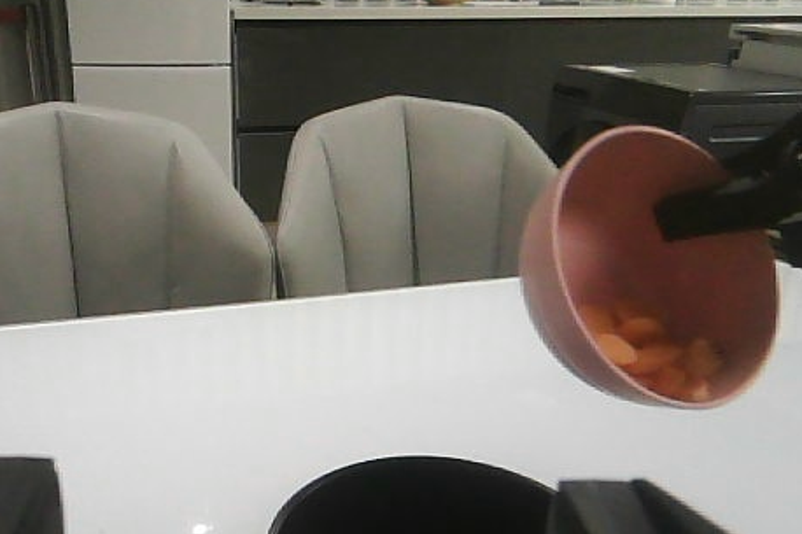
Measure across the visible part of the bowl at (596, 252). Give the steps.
Real size ≈ 12.8 cm
Edge pixels: (555, 177), (756, 378)
Apparent size = √((756 - 555)² + (378 - 177)²) = 284 px
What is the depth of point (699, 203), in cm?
41.6
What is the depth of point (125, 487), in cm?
62.2
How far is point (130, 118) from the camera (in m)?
1.182
